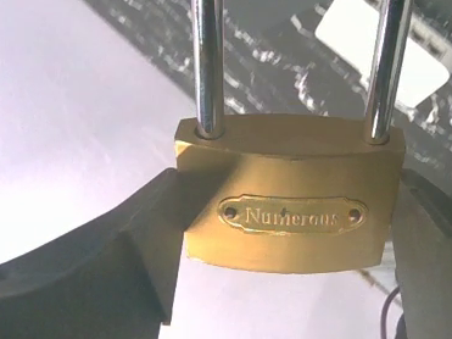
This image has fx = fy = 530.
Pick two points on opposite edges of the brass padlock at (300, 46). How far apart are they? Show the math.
True size ≈ 4.7 cm
Edges: (194, 39), (403, 54)
Size in pixels = sqrt((403 - 194)^2 + (54 - 39)^2) = 210 px
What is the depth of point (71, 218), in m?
0.749
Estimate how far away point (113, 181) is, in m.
0.785
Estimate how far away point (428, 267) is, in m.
0.103
